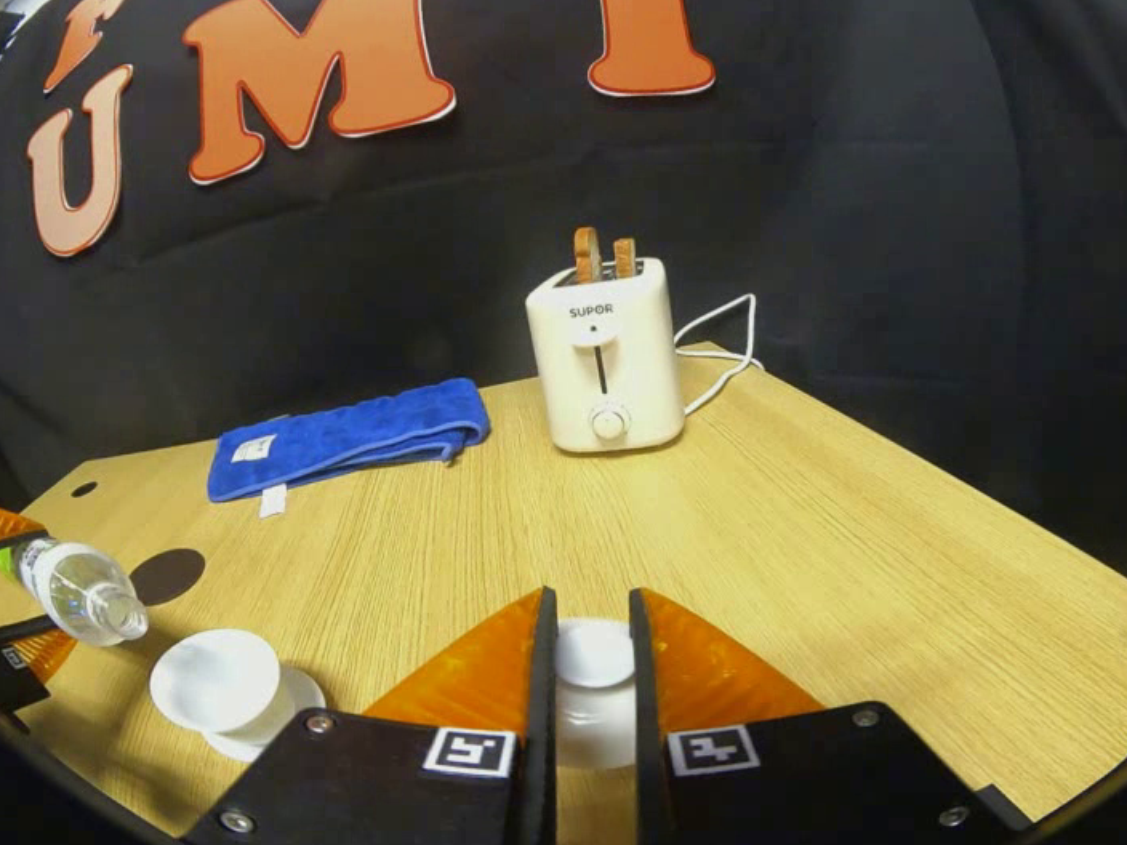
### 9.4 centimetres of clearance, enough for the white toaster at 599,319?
no

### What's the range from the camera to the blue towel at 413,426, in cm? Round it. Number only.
53

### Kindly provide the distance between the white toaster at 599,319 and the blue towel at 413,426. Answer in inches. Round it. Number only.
10

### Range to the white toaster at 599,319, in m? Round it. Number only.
0.42

